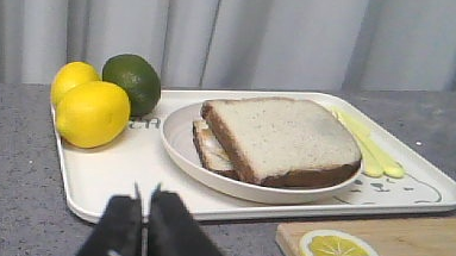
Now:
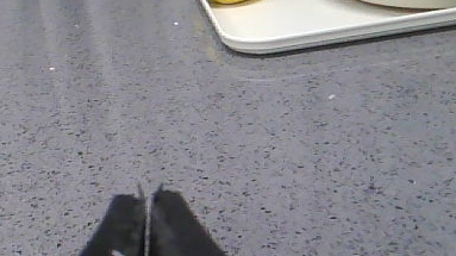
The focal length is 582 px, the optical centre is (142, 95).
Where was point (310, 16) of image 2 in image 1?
[147, 180]
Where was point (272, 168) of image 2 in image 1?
out of view
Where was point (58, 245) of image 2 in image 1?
out of view
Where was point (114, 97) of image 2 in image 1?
out of view
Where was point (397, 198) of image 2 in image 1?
out of view
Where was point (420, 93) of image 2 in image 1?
out of view
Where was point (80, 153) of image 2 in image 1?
out of view
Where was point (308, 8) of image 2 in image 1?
[148, 170]
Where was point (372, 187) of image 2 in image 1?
out of view
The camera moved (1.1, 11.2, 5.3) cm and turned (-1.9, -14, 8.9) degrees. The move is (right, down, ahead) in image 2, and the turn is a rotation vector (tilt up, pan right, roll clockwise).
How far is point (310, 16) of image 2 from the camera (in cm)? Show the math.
In image 1: (147, 180)
Lens distortion: small
Without the rotation = (147, 180) rotated by (1.9, 14, -8.9) degrees = (304, 150)
Parallax in y = 150 - 16 = 134 px
Pixels from centre = 150 - 95 = 55 px
Depth = (focal length · move down - pixels from centre · move ahead) / parallax = (582 · 11.2 - 55 · 5.3) / 134 = (6518.4 - 291.5) / 134 = 6226.9 / 134 = 46.5 cm
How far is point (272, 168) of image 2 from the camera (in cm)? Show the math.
In image 1: out of view, so can't triangulate
Depth ≈ 28.0 cm
